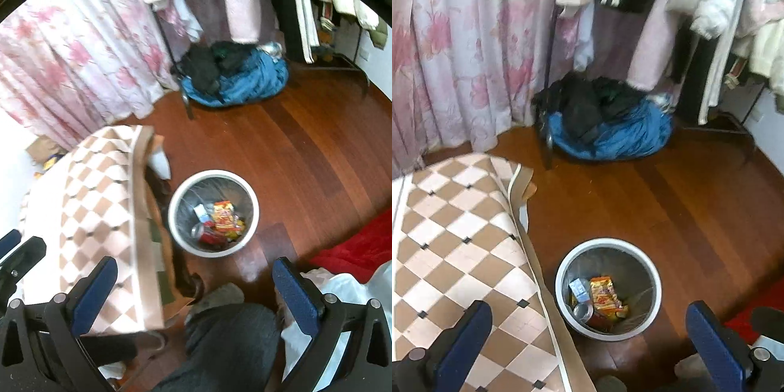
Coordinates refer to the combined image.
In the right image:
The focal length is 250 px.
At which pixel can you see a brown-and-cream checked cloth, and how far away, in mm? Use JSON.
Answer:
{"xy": [434, 272], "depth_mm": 324}

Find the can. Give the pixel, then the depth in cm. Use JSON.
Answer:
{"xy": [584, 312], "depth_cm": 54.0}

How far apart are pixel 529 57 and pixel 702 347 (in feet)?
3.869

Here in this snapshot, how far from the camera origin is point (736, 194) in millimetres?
1215

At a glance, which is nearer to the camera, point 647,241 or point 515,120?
point 647,241

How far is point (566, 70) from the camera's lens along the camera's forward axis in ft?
3.526

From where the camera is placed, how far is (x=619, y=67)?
126.7cm

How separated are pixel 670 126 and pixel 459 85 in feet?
3.268

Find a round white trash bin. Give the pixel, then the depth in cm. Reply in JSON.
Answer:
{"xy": [564, 301], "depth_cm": 52.7}

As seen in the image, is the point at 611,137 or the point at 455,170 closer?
the point at 455,170

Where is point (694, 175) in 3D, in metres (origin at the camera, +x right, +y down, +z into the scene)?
(0.574, -0.126, 1.237)

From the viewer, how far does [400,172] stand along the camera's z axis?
0.884 m

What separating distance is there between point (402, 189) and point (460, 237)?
0.210 m

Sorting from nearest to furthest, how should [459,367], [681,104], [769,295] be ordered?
[459,367]
[769,295]
[681,104]

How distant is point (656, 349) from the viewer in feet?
2.217

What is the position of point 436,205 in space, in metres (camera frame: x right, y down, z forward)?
(-0.291, 0.008, 0.405)

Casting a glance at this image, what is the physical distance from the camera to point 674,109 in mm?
1138

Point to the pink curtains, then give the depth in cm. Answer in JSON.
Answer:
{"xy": [426, 64], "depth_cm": 73.4}

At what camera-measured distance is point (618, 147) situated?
41.89 inches

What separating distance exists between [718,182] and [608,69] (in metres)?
0.880

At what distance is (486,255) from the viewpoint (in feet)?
1.177

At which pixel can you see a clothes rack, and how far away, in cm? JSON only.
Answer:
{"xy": [738, 49], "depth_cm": 89.5}
